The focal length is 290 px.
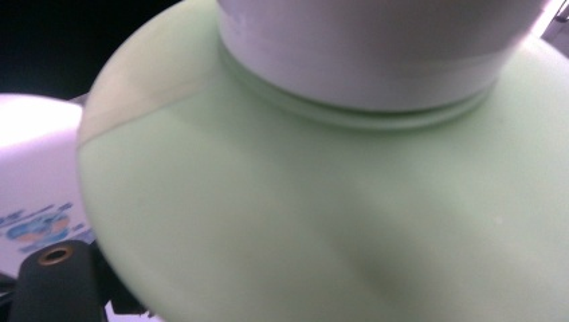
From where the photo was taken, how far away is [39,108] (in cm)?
15.7

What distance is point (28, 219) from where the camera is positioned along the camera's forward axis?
0.166 metres

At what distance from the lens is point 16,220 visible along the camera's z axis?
16.3 centimetres

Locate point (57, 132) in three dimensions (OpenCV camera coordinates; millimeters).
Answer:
(-118, -15, 151)

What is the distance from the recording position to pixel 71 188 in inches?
6.66

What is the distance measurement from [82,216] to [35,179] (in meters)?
0.041

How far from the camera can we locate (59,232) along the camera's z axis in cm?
18.3

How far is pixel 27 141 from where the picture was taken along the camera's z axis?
144 mm

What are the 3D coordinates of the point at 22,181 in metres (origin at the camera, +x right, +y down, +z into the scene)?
(-0.138, 0.011, 0.152)

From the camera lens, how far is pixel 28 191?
0.514 feet

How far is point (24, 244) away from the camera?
175 mm

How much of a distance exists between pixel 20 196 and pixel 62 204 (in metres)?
0.020

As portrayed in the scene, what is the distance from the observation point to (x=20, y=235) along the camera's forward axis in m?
0.169

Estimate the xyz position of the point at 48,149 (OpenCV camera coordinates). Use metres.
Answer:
(-0.122, -0.006, 0.150)
